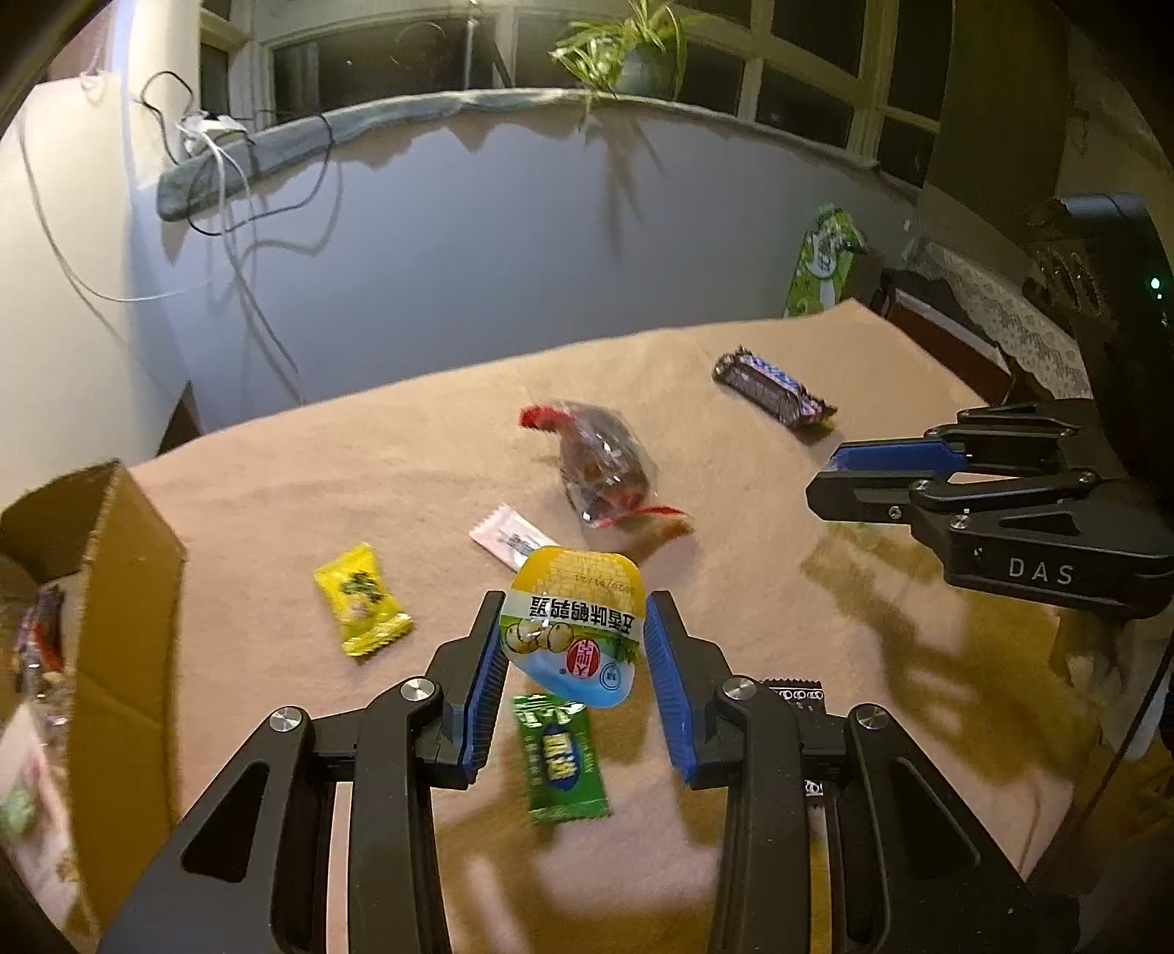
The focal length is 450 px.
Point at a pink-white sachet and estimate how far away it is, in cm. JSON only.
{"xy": [506, 536], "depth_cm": 18.3}
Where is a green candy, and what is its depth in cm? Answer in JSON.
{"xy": [561, 759], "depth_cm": 12.4}
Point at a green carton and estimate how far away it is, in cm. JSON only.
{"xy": [825, 257], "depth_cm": 68.2}
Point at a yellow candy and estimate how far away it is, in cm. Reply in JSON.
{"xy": [361, 598], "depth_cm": 15.1}
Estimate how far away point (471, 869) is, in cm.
9.7
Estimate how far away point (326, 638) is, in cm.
14.6
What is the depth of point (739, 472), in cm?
22.0
